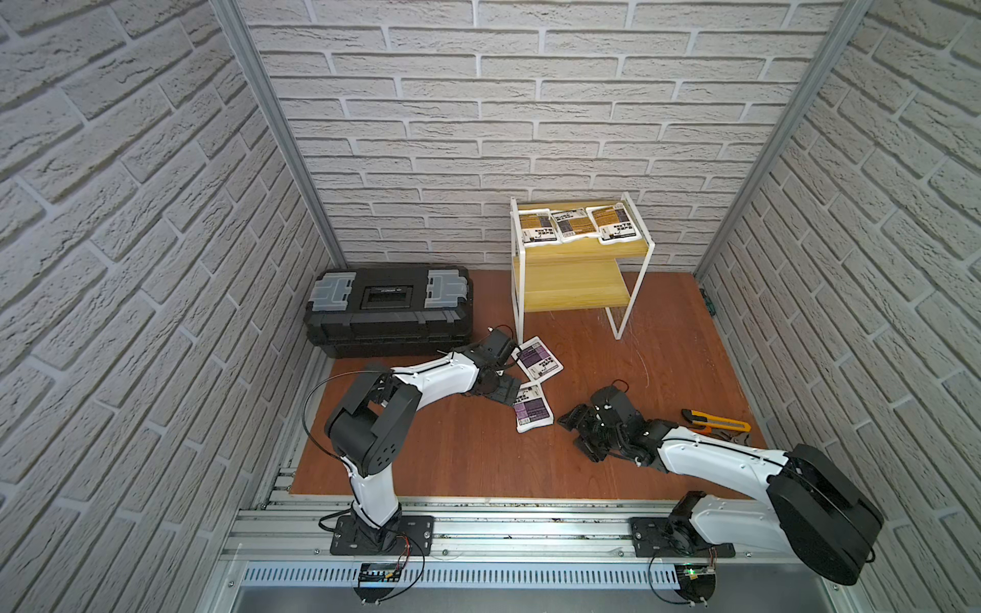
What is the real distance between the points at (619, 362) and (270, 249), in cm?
92.5
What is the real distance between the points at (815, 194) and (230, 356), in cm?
127.3
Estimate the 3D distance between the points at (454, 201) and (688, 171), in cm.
64.2
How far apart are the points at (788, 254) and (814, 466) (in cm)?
61.5
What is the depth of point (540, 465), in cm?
85.2
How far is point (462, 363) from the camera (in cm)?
65.5
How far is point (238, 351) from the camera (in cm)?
76.0
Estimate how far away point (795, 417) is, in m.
0.861
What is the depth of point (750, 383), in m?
1.019
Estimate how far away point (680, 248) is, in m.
1.197
